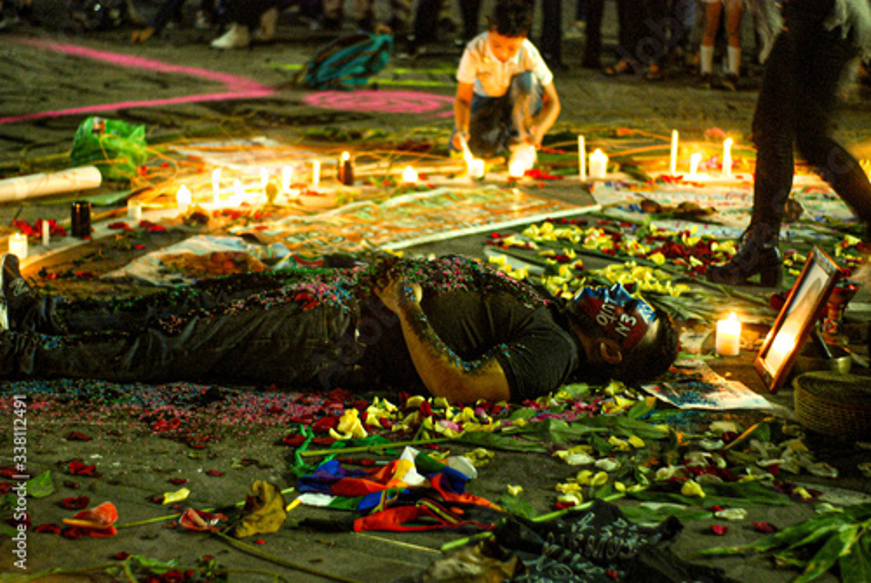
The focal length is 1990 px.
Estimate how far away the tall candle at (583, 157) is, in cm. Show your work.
Edge pixels: (581, 134), (583, 180)
Real size: about 35.4 cm
Size in pixels = sqrt((583 - 581)^2 + (180 - 134)^2) = 46 px
Distance from the camera = focal length * real size / size in pixels = 1990 * 35.4 / 46 = 1531.4 cm
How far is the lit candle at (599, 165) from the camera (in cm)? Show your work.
Edge pixels: (598, 148), (598, 179)
Real size: about 23.8 cm
Size in pixels = 179 - 148 = 31 px
Distance from the camera = focal length * real size / size in pixels = 1990 * 23.8 / 31 = 1527.8 cm
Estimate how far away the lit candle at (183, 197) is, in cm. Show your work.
Edge pixels: (183, 184), (183, 211)
Real size: about 16.8 cm
Size in pixels = 211 - 184 = 27 px
Distance from the camera = focal length * real size / size in pixels = 1990 * 16.8 / 27 = 1238.2 cm
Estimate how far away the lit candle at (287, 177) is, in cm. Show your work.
Edge pixels: (287, 165), (286, 192)
Real size: about 18.5 cm
Size in pixels = sqrt((287 - 286)^2 + (192 - 165)^2) = 27 px
Distance from the camera = focal length * real size / size in pixels = 1990 * 18.5 / 27 = 1363.5 cm
